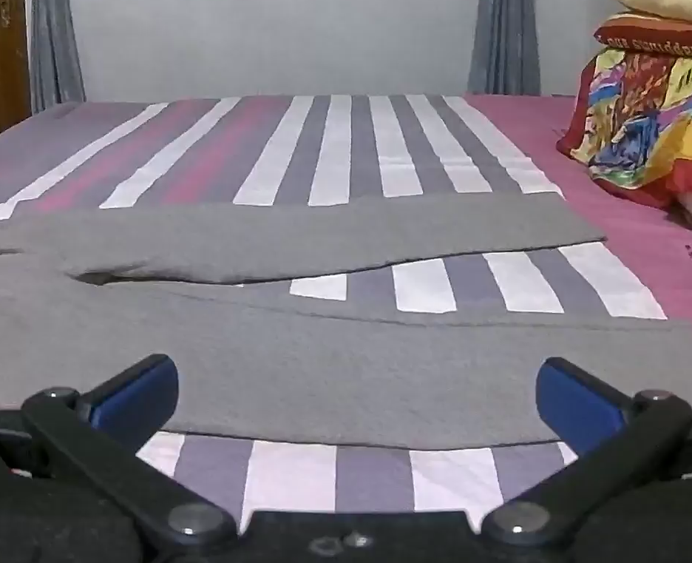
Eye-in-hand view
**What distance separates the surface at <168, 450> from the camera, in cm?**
Roughly 33.9 cm.

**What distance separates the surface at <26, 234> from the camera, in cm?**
Roughly 63.3 cm.

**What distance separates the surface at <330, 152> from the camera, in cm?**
Roughly 93.7 cm.

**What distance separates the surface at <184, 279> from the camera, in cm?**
Roughly 54.5 cm.

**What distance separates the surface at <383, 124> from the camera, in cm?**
Roughly 111.6 cm.

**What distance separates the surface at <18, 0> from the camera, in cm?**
Roughly 179.7 cm.

